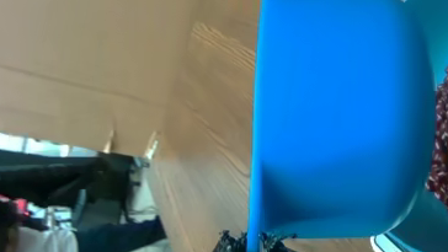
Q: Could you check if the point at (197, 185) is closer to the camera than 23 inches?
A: No.
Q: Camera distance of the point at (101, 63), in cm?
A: 96.0 centimeters.
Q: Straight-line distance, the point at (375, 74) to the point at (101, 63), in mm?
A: 930 millimeters.
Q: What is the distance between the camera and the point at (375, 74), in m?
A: 0.098 meters.
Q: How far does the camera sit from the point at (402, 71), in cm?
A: 9.9 centimeters.
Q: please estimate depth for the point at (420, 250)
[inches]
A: 8.2 inches.
